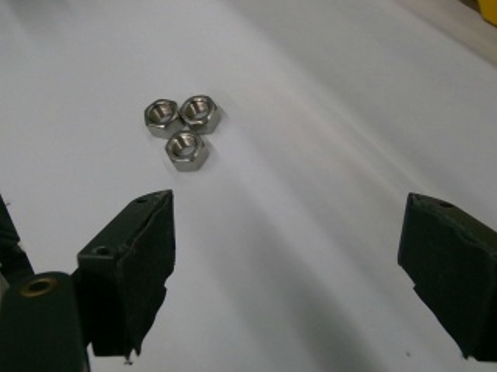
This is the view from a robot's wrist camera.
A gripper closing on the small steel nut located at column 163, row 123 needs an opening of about 2.0 centimeters.
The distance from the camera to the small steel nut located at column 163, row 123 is 20.2 centimeters.
